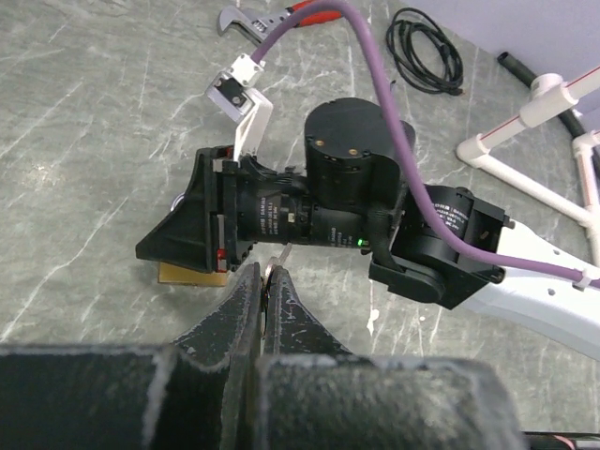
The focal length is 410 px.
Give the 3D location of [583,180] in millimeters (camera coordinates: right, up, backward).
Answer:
(589, 93, -853)

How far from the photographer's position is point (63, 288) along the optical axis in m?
0.346

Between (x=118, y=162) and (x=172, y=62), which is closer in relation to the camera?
(x=118, y=162)

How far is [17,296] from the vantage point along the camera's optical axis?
1.076 ft

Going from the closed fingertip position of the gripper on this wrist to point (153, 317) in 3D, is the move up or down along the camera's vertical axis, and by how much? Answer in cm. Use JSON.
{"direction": "down", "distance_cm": 6.9}

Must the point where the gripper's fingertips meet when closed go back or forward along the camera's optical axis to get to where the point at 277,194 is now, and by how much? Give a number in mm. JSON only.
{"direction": "forward", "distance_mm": 164}

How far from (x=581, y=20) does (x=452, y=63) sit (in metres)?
0.265

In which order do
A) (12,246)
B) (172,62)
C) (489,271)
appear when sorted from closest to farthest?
(489,271) → (12,246) → (172,62)

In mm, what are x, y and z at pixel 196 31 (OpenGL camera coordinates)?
(-129, 240, -497)

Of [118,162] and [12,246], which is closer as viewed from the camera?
[12,246]

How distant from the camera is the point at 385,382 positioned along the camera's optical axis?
0.107 ft

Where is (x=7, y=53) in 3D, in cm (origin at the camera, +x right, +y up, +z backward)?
(-28.3, 16.6, -38.0)

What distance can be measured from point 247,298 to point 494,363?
583mm

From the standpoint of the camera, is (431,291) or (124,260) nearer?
(431,291)

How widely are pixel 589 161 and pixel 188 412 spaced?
3.410ft

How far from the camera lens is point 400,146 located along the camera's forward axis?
0.779 feet

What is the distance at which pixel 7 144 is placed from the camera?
14.04 inches

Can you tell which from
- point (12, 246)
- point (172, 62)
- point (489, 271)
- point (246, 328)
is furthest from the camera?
point (172, 62)

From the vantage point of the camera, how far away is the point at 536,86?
1.856ft

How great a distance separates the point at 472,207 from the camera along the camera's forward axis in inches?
11.78

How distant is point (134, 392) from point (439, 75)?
2.603ft

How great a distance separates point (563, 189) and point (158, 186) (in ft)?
2.602

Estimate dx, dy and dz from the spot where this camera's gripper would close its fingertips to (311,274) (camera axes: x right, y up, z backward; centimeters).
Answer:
(2.4, -3.9, -32.6)

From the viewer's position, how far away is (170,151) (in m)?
0.433

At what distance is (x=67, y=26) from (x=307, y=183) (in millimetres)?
325

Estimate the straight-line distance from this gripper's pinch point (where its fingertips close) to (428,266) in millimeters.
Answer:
170

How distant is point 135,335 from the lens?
14.32 inches
